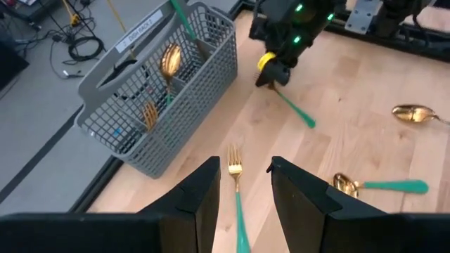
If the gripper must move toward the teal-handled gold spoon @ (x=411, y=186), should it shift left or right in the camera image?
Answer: right
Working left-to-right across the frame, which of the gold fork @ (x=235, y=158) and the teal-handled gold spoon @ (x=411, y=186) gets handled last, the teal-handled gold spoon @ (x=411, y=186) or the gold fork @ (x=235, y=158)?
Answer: the teal-handled gold spoon
